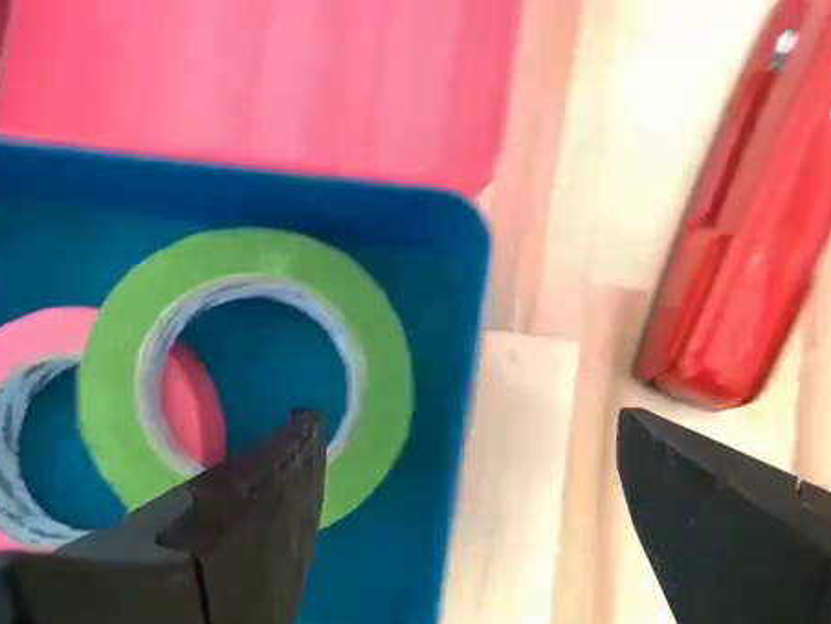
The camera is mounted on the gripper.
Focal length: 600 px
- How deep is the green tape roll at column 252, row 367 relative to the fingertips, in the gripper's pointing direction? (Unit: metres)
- It's 0.145m.
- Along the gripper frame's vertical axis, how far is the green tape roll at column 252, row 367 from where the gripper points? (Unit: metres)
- Move the gripper 0.047m down.
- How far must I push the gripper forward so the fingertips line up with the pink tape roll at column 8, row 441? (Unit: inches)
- I'd say 5.1in.
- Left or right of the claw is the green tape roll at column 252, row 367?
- That's left.
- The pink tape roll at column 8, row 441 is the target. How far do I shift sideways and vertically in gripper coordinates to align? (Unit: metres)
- Move 0.192m to the left and 0.075m down.
